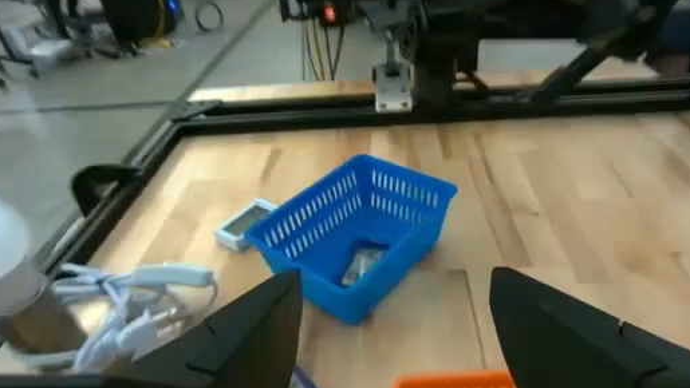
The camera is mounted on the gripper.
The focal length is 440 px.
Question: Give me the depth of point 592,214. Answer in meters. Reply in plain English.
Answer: I'd estimate 0.411 metres.

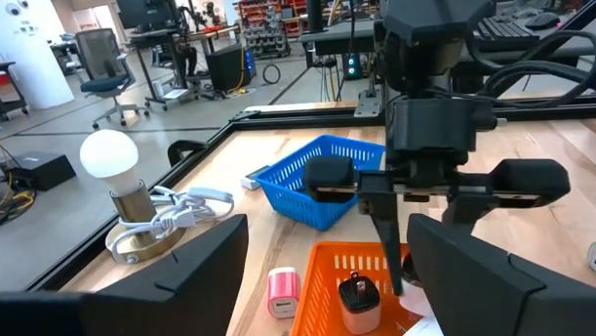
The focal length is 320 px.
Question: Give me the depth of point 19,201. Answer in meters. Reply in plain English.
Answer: I'd estimate 2.619 metres.

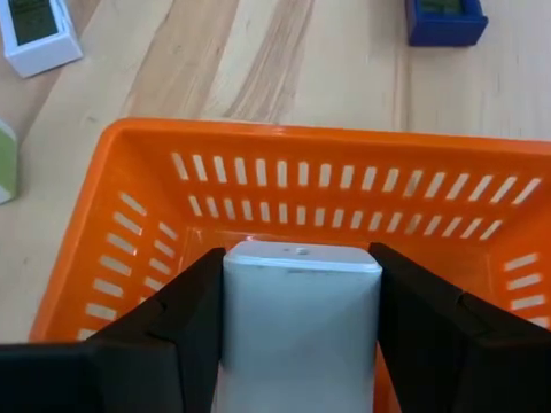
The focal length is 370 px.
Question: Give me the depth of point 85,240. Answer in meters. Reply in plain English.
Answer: I'd estimate 0.104 metres.

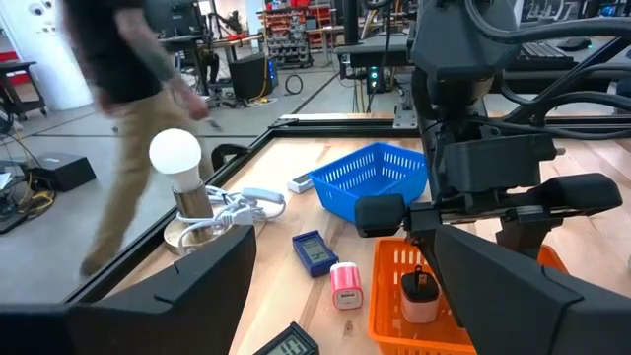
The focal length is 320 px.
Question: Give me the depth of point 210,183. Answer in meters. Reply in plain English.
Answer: I'd estimate 0.544 metres.

